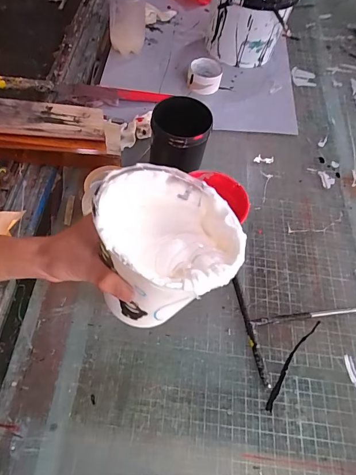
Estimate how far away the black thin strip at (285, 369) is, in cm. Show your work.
Edge pixels: (317, 321), (267, 412)
Physical size ≈ 16.4 cm
Size in the image = √((317 - 267)² + (412 - 321)²) = 104 px
Focal length ≈ 360 px
Depth = focal length · physical size / size in the image = 360 · 16.4 / 104 = 56.8 cm
